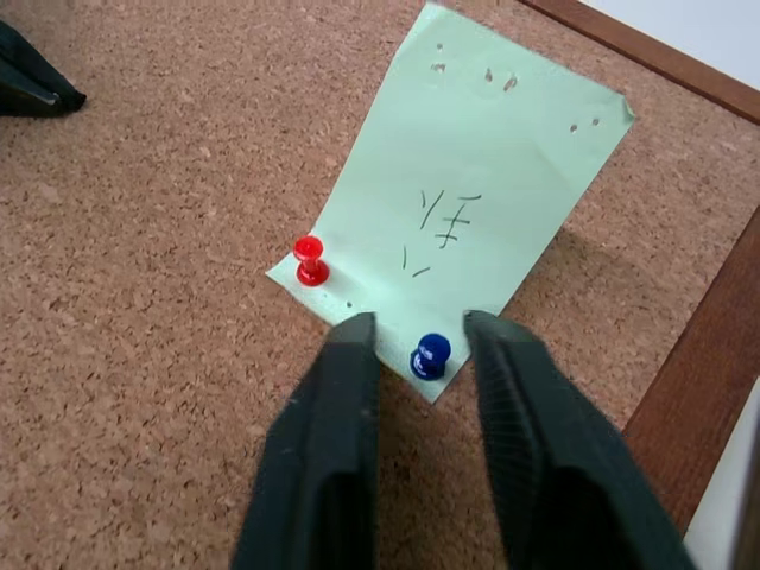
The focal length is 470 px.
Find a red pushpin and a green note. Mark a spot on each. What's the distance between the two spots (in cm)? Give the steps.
Red pushpin: pixel (312, 273), depth: about 11.3 cm
Green note: pixel (483, 139), depth: about 10.1 cm
Gap across the image: about 4.8 cm
Depth gap = 11.3 - 10.1 = 1.2 cm
Straight-line distance = sqrt(gap across the image^2 + depth gap^2) = sqrt(4.8^2 + 1.2^2) = 4.9 cm
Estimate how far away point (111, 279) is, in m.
0.11
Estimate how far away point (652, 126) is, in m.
0.16
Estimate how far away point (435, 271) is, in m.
0.11
